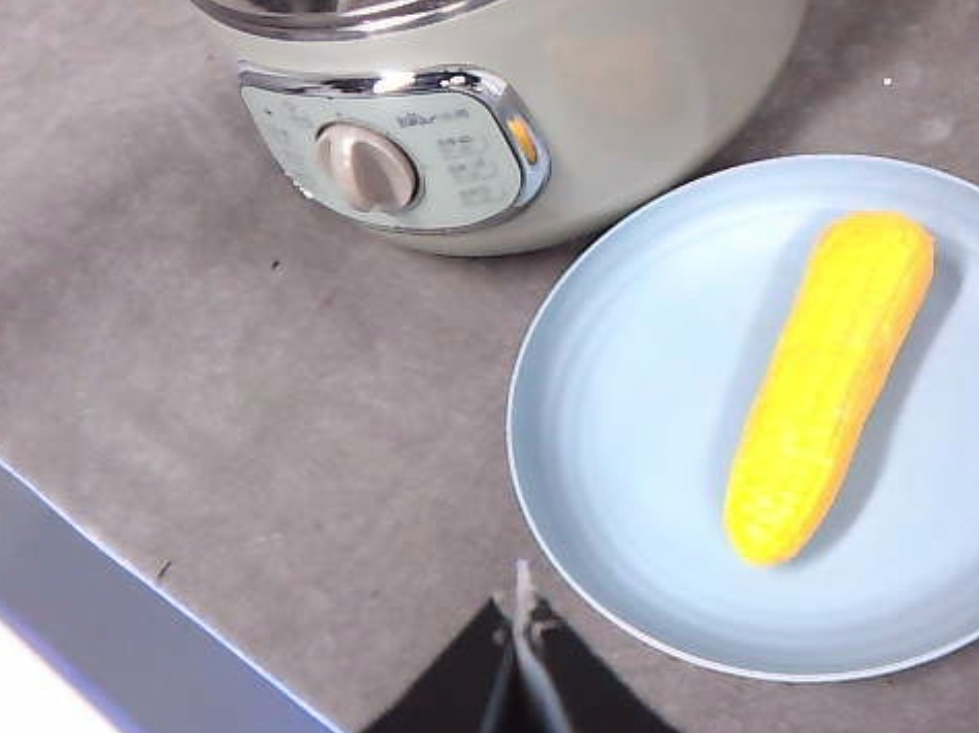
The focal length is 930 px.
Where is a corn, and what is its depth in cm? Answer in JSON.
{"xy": [870, 265], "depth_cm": 31.3}
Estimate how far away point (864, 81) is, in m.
0.40
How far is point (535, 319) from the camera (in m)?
0.36
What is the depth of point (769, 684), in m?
0.30
